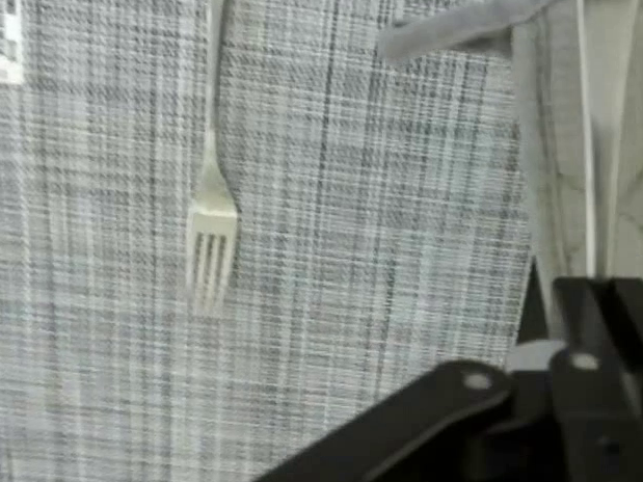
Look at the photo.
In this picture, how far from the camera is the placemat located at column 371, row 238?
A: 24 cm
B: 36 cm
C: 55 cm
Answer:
B
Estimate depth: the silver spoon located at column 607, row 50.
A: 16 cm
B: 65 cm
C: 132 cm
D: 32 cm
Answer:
A
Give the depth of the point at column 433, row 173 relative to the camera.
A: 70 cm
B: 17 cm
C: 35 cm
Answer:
C
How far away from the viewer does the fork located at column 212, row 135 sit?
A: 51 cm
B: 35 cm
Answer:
B
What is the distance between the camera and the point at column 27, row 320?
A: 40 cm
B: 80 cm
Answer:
A
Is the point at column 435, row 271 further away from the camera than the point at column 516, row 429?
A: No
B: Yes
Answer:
B
